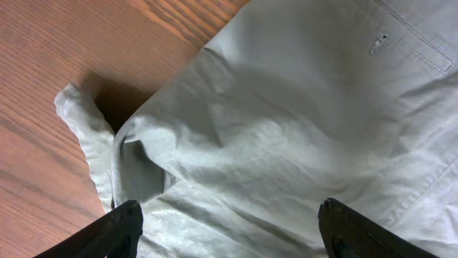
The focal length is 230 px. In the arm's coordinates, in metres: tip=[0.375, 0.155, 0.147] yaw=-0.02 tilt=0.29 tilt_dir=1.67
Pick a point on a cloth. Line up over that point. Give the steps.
Cloth: pixel (304, 117)
Spot straight below the gripper: (234, 137)
Offset right in the image ≈ 0.074 m
Offset up in the image ≈ 0.021 m
Image right, in the arm's axes = (cos(yaw), sin(yaw)) = (cos(-0.02), sin(-0.02)) = (1.000, -0.020)
Image up, in the arm's axes = (-sin(yaw), cos(yaw)) = (0.020, 1.000)
Move = offset right * image right + offset up * image up = 0.074 * (1.000, -0.020) + 0.021 * (0.020, 1.000) = (0.074, 0.020) m
Target = tip + move = (0.375, 0.155) + (0.074, 0.020) = (0.449, 0.175) m
Length of the move = sqrt(0.074^2 + 0.020^2) = 0.077 m
Lined up to begin with (within 0.02 m)? 0.077 >= 0.02, so no
